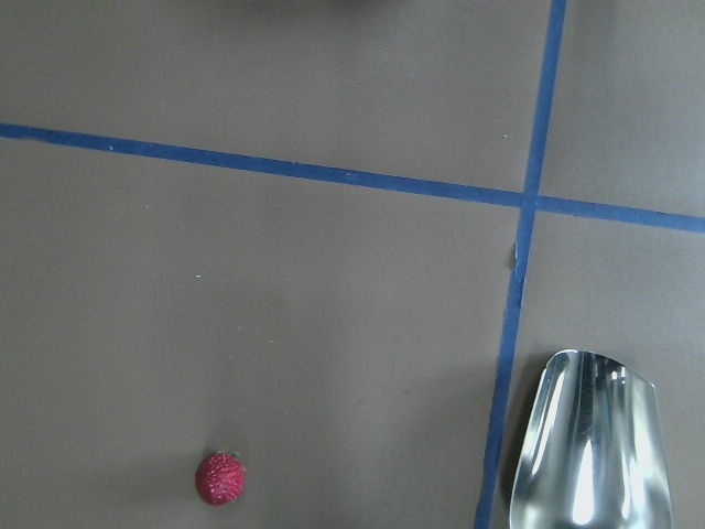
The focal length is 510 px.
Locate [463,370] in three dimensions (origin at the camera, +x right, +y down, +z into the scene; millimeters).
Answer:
(73, 72, 341)

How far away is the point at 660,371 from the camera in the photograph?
33.8cm

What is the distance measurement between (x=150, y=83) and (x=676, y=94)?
0.356m

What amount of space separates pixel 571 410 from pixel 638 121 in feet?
0.643

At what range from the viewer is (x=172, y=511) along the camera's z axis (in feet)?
1.128

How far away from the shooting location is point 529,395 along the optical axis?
33.9 centimetres

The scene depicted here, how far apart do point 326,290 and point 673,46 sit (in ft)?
0.934

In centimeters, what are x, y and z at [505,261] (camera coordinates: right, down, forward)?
(10.1, -0.1, 34.1)

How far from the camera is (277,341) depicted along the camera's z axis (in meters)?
0.344

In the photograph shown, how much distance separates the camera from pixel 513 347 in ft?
1.115

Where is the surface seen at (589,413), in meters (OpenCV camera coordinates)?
(0.150, 0.096, 0.323)

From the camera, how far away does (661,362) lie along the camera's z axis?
0.338 metres

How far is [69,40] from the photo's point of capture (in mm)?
350

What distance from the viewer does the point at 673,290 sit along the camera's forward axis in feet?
1.110

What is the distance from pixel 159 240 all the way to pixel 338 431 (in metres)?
0.177

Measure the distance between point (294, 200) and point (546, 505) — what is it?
9.97 inches

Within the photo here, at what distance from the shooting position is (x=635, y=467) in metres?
0.318

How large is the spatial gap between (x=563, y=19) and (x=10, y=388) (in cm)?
45.1
